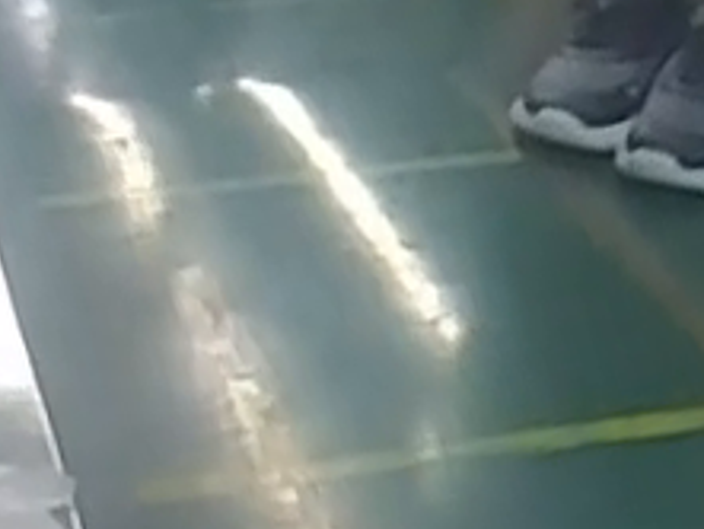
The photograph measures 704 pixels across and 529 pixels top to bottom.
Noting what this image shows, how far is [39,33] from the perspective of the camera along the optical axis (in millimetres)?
1607

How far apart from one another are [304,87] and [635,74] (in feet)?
1.238

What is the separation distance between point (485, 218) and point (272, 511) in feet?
1.363

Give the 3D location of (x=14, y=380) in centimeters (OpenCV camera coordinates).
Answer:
(-18.6, 6.4, 102.5)

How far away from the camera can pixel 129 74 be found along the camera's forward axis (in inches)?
63.47

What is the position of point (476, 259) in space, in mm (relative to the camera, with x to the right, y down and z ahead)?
(79, -3, 1214)

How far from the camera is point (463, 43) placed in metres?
1.449

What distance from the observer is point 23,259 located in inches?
48.02

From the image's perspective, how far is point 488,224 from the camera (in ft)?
4.130

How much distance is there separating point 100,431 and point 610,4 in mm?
471

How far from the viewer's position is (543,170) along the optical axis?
1.263 metres

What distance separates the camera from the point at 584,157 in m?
1.267

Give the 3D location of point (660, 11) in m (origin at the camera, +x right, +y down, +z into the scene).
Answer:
(0.208, -0.171, 1.301)

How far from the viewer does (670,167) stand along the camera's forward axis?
121.8cm

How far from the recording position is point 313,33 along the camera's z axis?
5.077 feet
